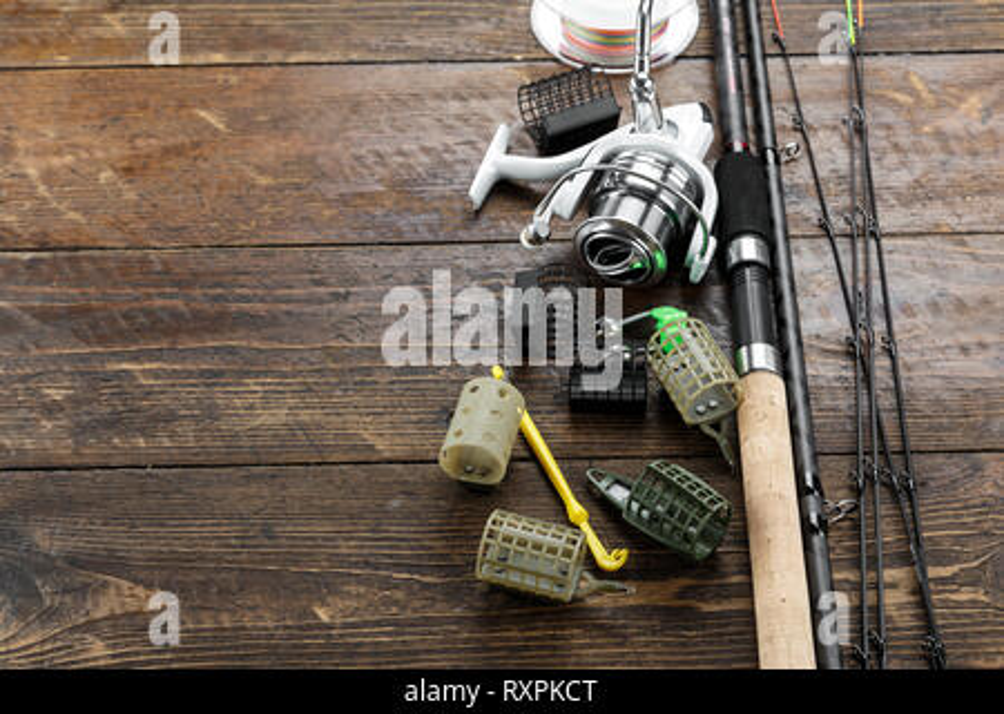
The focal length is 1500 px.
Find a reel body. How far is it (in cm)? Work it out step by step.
Pixel: (623, 197)
Opposite edges: (471, 184), (717, 204)
Apparent size = sqrt((717 - 471)^2 + (204 - 184)^2) = 247 px
Actual size ≈ 13.6 cm
Distance from the camera = focal length * actual size / apparent size = 1500 * 13.6 / 247 = 82.6 cm
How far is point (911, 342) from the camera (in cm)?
83.7
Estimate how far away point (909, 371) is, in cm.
82.9
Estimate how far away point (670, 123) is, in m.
0.875
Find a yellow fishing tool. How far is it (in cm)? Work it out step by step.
Pixel: (565, 491)
Opposite edges: (491, 369), (614, 570)
Apparent size = sqrt((614 - 491)^2 + (570 - 369)^2) = 236 px
Actual size ≈ 12.0 cm
Distance from the camera = focal length * actual size / apparent size = 1500 * 12.0 / 236 = 76.3 cm
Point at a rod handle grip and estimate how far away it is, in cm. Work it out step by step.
Pixel: (775, 527)
Opposite edges: (759, 371), (788, 668)
Apparent size = sqrt((788 - 759)^2 + (668 - 371)^2) = 298 px
Actual size ≈ 15.0 cm
Distance from the camera = focal length * actual size / apparent size = 1500 * 15.0 / 298 = 75.5 cm
